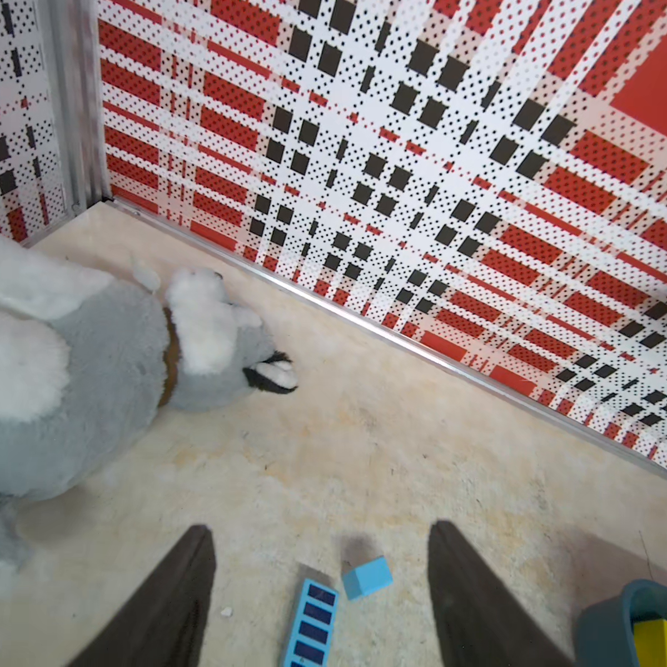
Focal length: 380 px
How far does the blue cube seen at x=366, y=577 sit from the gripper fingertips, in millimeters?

~226 mm

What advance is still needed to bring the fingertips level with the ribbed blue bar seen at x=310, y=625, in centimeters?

~8.5 cm

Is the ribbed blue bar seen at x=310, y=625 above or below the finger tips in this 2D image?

below

